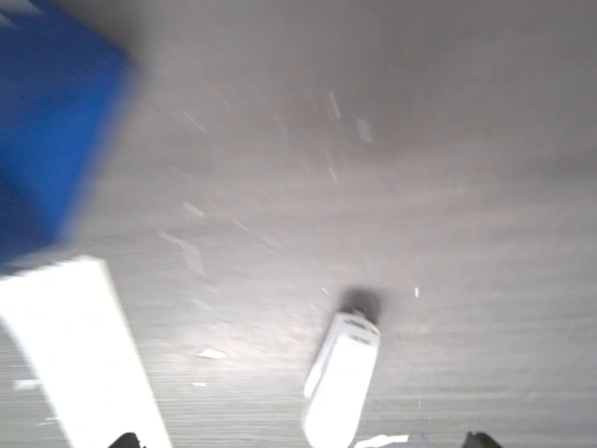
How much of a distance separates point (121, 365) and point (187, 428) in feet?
0.190

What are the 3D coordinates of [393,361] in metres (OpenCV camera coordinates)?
(0.054, 0.073, 0.186)

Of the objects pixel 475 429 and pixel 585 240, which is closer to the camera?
pixel 585 240

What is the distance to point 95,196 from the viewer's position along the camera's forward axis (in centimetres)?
20.1

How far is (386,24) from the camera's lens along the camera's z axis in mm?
160

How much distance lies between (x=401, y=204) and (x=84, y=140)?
0.169 meters

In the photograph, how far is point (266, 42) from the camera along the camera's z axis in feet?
0.559

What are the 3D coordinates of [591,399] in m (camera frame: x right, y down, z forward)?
(0.159, 0.088, 0.169)

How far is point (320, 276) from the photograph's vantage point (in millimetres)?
185

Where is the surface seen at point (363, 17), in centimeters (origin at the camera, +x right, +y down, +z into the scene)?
(3.0, -8.6, 16.1)

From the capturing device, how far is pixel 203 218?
19.2 centimetres

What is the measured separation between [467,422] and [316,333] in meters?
0.100

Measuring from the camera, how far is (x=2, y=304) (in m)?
0.227

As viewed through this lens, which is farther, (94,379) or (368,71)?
(94,379)

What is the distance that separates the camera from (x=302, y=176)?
0.178 metres

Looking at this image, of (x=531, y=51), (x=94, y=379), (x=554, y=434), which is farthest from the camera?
(x=94, y=379)

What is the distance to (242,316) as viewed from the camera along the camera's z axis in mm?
198

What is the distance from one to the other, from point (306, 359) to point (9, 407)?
0.728ft

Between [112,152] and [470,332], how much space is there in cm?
21.5

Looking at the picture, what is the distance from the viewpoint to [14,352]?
233 mm

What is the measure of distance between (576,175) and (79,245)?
267 millimetres

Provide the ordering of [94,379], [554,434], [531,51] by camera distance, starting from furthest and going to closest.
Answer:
[94,379] → [554,434] → [531,51]

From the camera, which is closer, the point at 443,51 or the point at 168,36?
the point at 443,51
